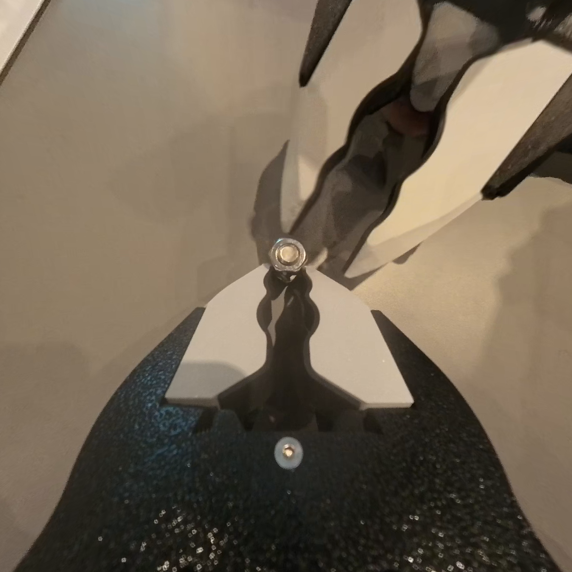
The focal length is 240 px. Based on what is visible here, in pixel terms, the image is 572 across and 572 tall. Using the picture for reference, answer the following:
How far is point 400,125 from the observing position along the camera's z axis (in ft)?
0.494

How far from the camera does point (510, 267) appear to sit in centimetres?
15.3

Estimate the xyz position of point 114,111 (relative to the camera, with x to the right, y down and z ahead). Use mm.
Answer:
(-117, -119, 164)

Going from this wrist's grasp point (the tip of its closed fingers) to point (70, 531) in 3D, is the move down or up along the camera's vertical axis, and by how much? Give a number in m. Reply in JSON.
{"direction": "down", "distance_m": 0.052}

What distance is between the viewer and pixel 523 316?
0.483 ft

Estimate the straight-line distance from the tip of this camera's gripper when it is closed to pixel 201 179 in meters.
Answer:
0.083

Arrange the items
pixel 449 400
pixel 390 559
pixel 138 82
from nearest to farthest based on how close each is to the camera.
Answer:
pixel 390 559
pixel 449 400
pixel 138 82

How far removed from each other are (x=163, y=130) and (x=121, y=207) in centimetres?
6.0

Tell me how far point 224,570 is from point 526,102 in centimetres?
13.8

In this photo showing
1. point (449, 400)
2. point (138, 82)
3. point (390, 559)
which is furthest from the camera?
point (138, 82)

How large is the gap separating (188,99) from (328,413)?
0.688 ft

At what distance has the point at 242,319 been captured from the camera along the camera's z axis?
0.295 feet

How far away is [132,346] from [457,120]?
0.592 ft

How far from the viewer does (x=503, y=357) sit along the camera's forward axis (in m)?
0.142

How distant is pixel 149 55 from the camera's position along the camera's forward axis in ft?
0.567

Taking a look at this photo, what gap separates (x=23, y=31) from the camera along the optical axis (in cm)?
16.8

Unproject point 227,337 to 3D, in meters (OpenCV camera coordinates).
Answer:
(-0.020, 0.018, 0.082)

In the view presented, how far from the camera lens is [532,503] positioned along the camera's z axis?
0.128 m

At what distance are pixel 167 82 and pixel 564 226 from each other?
288 millimetres

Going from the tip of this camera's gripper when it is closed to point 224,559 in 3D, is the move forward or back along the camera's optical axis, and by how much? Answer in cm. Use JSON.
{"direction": "back", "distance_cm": 10.7}

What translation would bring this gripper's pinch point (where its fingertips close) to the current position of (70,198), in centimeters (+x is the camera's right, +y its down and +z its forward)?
(-13.7, -4.6, 0.7)

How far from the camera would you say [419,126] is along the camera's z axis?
14.4 cm

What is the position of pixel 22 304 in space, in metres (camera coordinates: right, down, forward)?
(-0.153, 0.010, 0.139)

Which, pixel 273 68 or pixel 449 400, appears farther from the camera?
pixel 273 68

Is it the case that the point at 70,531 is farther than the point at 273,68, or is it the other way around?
the point at 273,68

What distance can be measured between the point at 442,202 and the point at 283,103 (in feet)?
0.462

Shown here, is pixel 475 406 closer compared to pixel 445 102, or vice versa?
pixel 445 102
